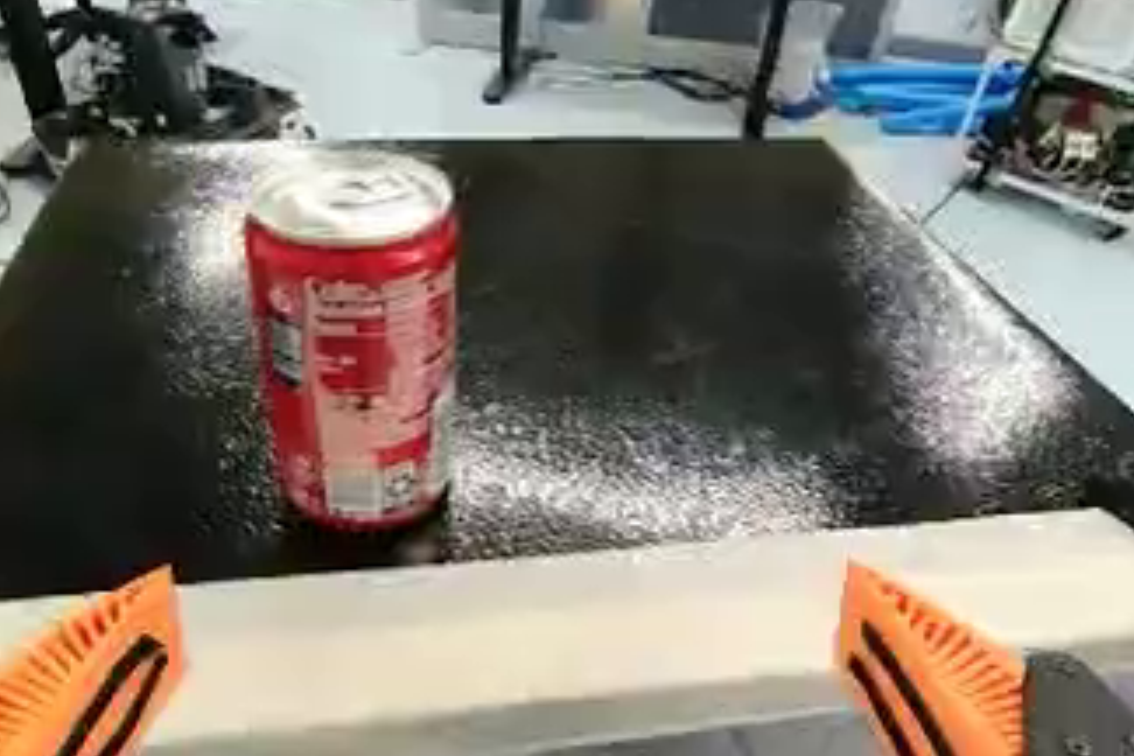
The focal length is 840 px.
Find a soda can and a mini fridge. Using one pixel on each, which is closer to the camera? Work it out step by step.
Soda can: pixel (358, 337), depth ≈ 21.9 cm
Mini fridge: pixel (722, 337), depth ≈ 36.8 cm
Comparison: 21.9 < 36.8
Answer: soda can
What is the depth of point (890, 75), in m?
2.97
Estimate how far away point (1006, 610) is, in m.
0.26
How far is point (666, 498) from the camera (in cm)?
28.5
